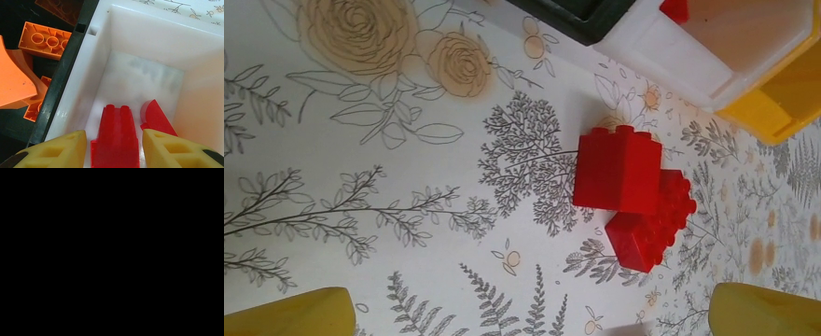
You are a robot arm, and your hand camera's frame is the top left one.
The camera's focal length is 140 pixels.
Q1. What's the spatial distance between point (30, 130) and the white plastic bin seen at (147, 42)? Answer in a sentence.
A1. The distance from point (30, 130) to the white plastic bin seen at (147, 42) is 6.5in.

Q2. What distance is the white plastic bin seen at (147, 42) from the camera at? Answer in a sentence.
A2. The white plastic bin seen at (147, 42) appears at a camera distance of 5.6in.

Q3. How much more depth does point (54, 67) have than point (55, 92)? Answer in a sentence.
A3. Seen from the camera, point (54, 67) lies further off than point (55, 92) by about 3.2in.

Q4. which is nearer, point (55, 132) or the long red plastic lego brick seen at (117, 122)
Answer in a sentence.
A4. Of the two, point (55, 132) and the long red plastic lego brick seen at (117, 122), the one nearest the camera is point (55, 132).

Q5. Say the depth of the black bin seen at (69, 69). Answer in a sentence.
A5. The estimated depth of the black bin seen at (69, 69) from the camera is 3.7in.

